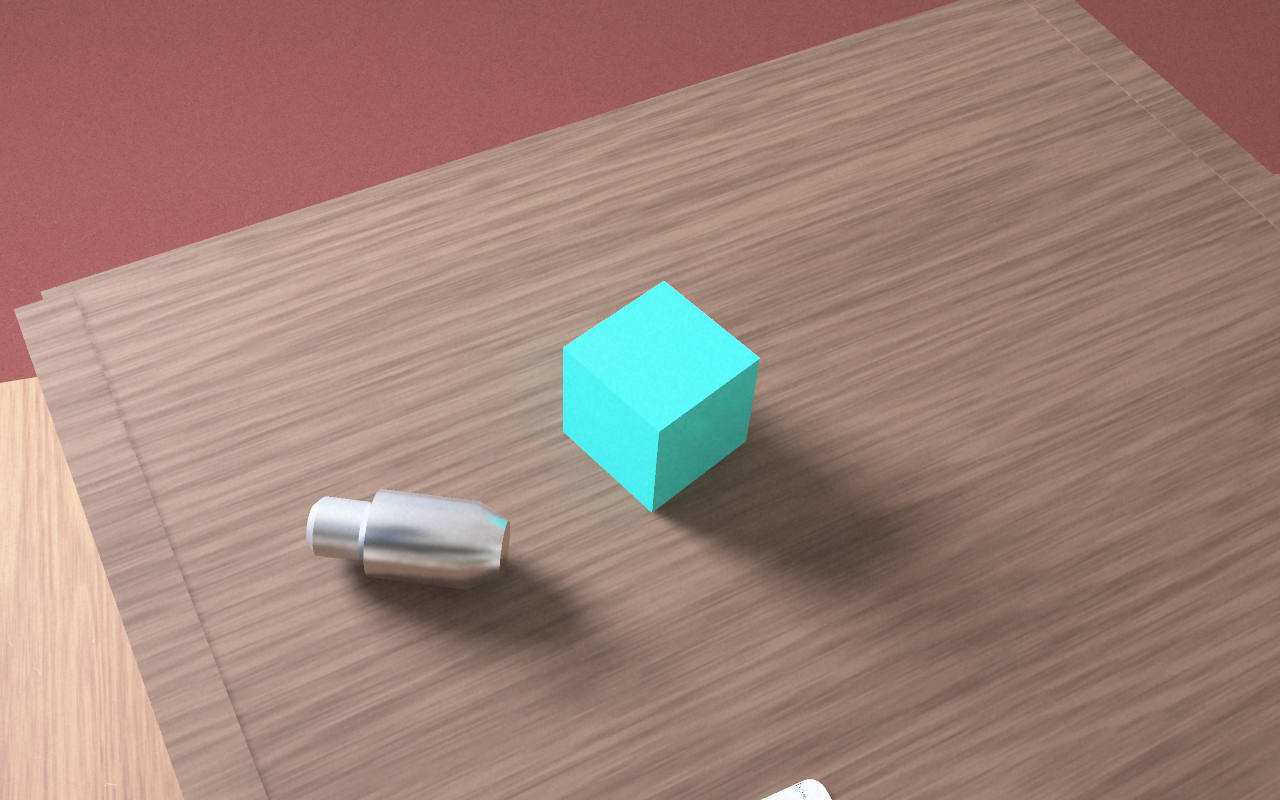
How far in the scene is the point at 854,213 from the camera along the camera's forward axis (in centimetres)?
39.0

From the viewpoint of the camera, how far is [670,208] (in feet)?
1.273

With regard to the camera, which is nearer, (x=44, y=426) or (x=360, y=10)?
(x=44, y=426)

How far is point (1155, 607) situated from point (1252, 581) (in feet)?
0.083

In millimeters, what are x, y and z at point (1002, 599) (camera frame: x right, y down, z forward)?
(81, 45, 315)

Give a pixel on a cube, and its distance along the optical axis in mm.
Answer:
(658, 394), 307 mm

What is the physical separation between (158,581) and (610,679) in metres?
0.102

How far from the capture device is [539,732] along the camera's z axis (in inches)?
11.44

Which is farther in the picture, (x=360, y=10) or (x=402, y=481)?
(x=360, y=10)

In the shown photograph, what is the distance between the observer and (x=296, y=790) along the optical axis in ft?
0.921

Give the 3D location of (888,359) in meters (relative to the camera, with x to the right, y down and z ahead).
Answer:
(0.063, -0.010, 0.357)

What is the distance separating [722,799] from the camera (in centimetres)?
28.3

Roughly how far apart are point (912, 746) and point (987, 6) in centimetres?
26.1

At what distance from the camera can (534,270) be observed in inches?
14.63

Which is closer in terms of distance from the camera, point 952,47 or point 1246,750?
point 1246,750

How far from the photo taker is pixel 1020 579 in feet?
1.045

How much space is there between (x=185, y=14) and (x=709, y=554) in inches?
69.52

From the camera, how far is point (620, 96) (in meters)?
1.809
